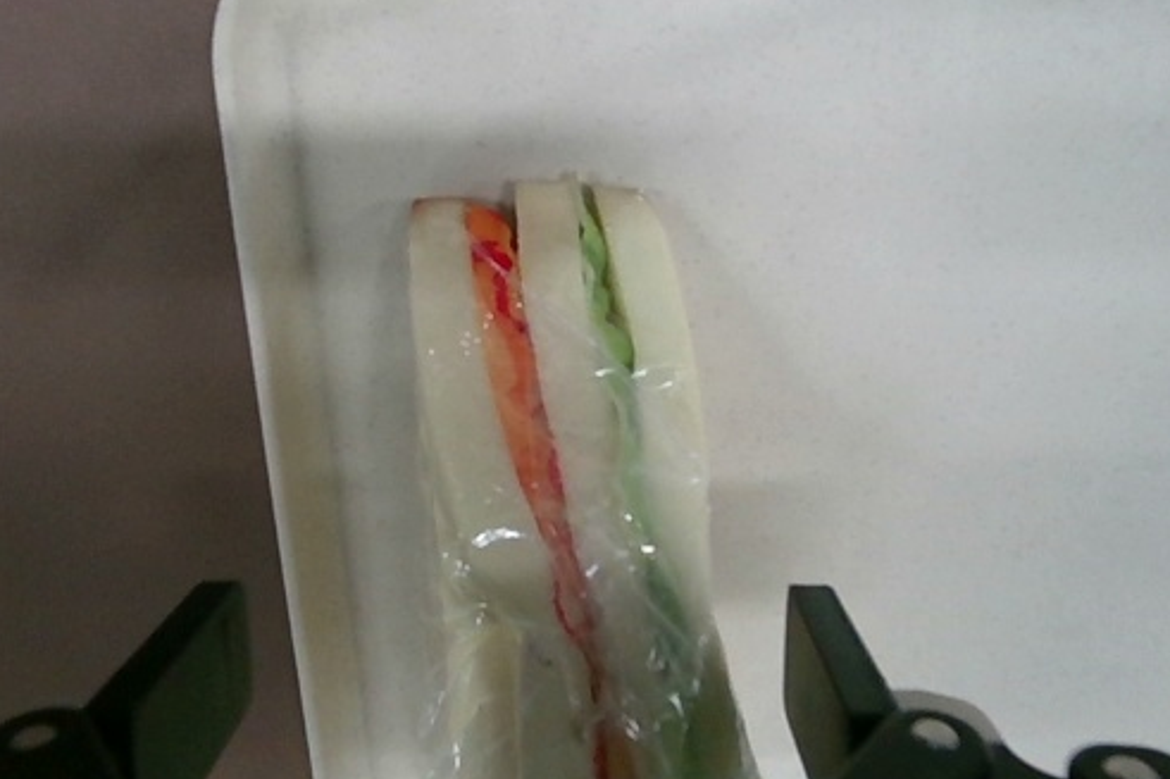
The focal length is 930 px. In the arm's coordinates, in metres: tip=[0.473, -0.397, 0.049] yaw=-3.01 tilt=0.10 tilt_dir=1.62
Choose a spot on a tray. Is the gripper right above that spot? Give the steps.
Tray: pixel (1013, 148)
Going straight down, the gripper lands at: (524, 598)
Error right in the image ~ 0.098 m
Error up in the image ~ 0.074 m
Image right, in the arm's axes = (cos(yaw), sin(yaw)) = (cos(-3.01), sin(-3.01)) = (-0.991, -0.131)
Image up, in the arm's axes = (-sin(yaw), cos(yaw)) = (0.131, -0.991)
Move = error right * image right + error up * image up = 0.098 * (-0.991, -0.131) + 0.074 * (0.131, -0.991) = (-0.087, -0.086) m
Goal = tip + move = (0.473, -0.397) + (-0.087, -0.086) = (0.386, -0.483) m
Length of the move = sqrt((-0.087)**2 + (-0.086)**2) = 0.122 m
Lined up (within 0.02 m)? 0.122 >= 0.02, so no
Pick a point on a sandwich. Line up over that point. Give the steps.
Sandwich: pixel (575, 518)
Going straight down, the gripper lands at: (524, 598)
Error right in the image ~ 0.010 m
Error up in the image ~ 0.020 m
Image right, in the arm's axes = (cos(yaw), sin(yaw)) = (cos(-3.01), sin(-3.01)) = (-0.991, -0.131)
Image up, in the arm's axes = (-sin(yaw), cos(yaw)) = (0.131, -0.991)
Move = error right * image right + error up * image up = 0.010 * (-0.991, -0.131) + 0.020 * (0.131, -0.991) = (-0.007, -0.021) m
Goal = tip + move = (0.473, -0.397) + (-0.007, -0.021) = (0.466, -0.418) m
Length of the move = sqrt((-0.007)**2 + (-0.021)**2) = 0.022 m
Lined up before the move (within 0.02 m)? 0.022 >= 0.02, so no
